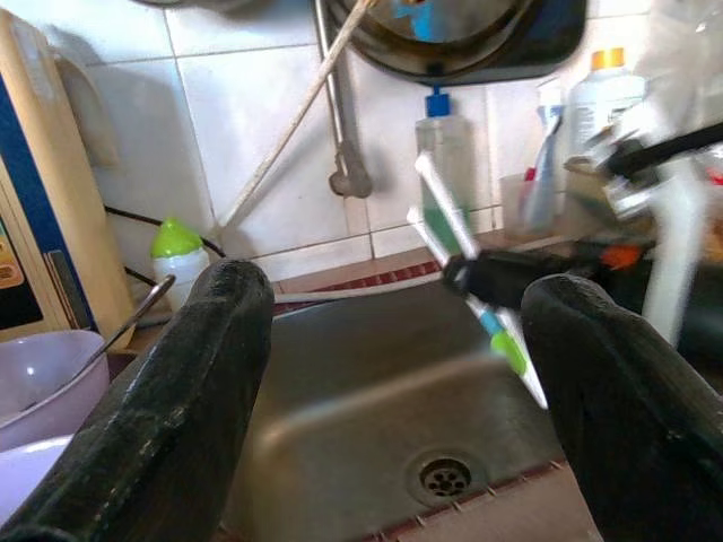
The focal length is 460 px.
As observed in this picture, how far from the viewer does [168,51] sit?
0.493m

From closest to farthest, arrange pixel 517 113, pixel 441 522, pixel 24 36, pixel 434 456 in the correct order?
pixel 441 522 < pixel 24 36 < pixel 434 456 < pixel 517 113

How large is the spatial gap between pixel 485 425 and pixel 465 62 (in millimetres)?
433

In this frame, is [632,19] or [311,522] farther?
[632,19]

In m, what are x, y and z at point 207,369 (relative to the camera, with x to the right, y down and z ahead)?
(-0.022, 0.014, 0.064)

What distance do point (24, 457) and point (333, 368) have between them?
358 millimetres

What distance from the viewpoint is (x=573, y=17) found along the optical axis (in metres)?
0.593

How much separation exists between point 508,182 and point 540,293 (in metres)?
0.555

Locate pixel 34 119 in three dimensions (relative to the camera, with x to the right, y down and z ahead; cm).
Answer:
(-24.2, -11.1, 33.3)

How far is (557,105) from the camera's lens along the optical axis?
56.4cm

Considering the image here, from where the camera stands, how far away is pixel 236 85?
523mm

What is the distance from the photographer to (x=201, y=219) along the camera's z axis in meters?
0.544

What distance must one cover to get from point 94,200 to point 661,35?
75.4 centimetres

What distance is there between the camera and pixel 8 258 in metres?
0.345

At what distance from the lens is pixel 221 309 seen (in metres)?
0.076

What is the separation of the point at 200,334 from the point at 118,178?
514 millimetres

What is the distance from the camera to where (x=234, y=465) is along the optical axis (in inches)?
2.98

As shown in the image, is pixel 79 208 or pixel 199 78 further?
pixel 199 78

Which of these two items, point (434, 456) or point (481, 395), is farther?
point (481, 395)

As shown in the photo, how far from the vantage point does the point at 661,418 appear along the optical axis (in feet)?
0.198

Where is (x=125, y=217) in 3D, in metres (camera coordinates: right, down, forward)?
(-0.269, -0.060, 0.512)

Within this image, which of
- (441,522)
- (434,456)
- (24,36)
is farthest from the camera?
(434,456)

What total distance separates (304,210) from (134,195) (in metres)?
0.196
